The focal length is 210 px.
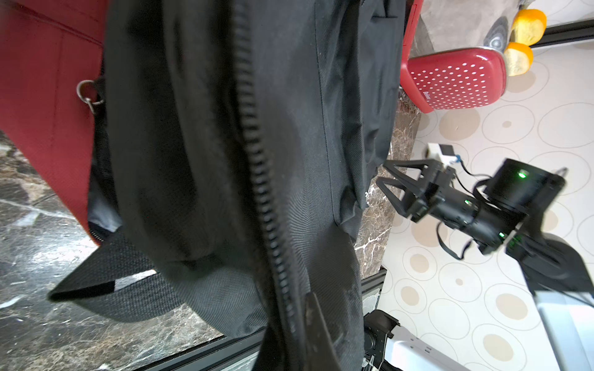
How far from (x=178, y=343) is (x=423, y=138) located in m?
0.86

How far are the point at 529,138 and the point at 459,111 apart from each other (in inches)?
7.43

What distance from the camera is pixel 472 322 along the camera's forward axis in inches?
23.98

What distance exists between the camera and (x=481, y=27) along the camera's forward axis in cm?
39.2

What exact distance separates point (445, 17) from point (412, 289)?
74.1 centimetres

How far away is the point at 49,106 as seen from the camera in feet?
0.37

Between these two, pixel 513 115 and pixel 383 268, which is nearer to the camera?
pixel 513 115

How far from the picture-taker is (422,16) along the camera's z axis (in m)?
0.47

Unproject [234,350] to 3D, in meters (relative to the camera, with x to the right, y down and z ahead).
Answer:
(-0.104, 0.265, 0.354)

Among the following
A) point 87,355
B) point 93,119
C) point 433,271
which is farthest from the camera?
point 433,271

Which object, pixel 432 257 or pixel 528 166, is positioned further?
pixel 432 257

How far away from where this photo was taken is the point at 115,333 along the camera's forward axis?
0.23 meters

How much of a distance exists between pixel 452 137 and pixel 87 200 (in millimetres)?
876

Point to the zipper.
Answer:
[257, 160]

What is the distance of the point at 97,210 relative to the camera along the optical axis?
13.9 cm

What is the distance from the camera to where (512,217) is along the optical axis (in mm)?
314

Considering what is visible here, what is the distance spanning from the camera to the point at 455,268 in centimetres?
65.1

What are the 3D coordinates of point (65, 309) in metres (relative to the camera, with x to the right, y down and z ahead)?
(-0.223, 0.114, 0.201)
